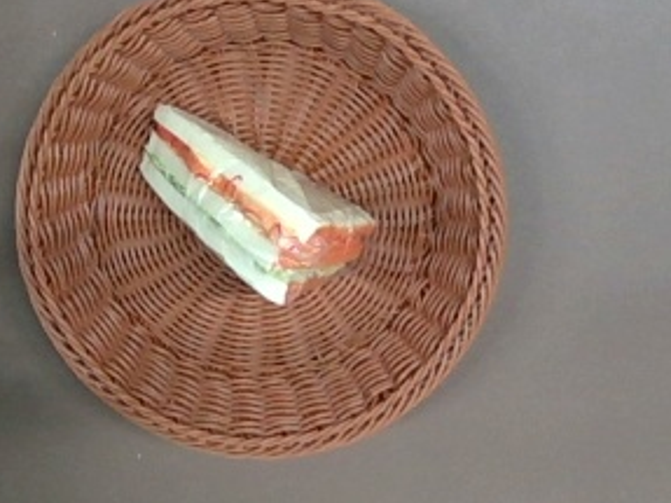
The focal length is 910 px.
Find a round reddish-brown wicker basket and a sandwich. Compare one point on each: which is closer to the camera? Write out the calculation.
Round reddish-brown wicker basket: at (286, 366), depth ≈ 60.0 cm
Sandwich: at (258, 204), depth ≈ 48.6 cm
Depths: 48.6 < 60.0
Closer: sandwich
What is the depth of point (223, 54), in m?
0.56
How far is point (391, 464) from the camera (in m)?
0.63
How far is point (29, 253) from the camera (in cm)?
55.1
